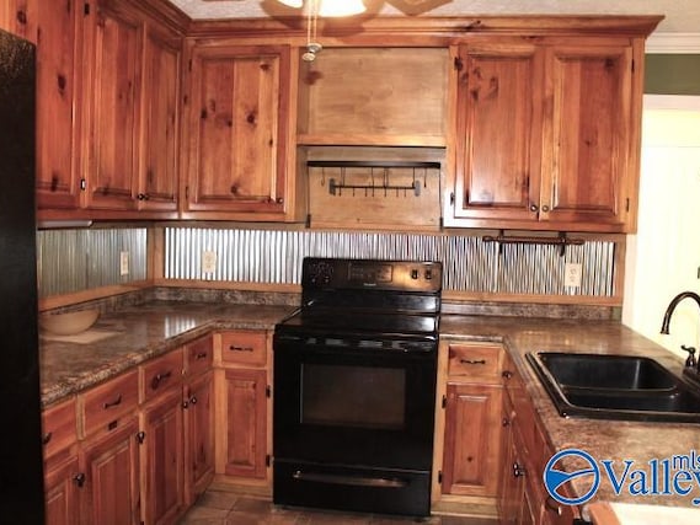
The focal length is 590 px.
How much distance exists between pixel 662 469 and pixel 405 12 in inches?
85.5

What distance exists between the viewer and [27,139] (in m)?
1.22

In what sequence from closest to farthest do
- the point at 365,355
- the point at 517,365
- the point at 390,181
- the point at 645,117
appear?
1. the point at 517,365
2. the point at 365,355
3. the point at 390,181
4. the point at 645,117

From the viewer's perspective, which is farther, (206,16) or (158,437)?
(206,16)

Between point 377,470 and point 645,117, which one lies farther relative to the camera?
point 645,117

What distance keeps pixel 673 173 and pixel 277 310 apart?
3034 millimetres

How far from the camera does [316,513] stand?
8.93 ft

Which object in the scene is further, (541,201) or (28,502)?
(541,201)

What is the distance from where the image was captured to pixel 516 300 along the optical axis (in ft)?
10.1

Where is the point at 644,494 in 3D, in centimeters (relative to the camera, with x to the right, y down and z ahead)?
(56, 44, 110)

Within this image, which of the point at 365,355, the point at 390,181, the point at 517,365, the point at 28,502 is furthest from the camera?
the point at 390,181

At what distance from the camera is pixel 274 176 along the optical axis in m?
2.91

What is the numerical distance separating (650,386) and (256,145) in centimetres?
204

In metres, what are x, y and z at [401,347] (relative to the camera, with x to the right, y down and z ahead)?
(0.23, 0.37, 2.55)

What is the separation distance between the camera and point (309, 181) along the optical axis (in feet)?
10.5

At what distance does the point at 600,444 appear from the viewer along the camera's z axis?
4.34 feet

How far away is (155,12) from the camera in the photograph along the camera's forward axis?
8.63 ft

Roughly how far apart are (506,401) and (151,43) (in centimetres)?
223

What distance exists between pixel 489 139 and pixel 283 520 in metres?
2.00

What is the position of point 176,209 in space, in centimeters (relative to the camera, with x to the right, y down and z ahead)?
(-88, -27, 298)

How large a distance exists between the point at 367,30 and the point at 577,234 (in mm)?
1480

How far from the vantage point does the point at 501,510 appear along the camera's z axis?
2.44 m

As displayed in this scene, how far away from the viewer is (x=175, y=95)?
115 inches
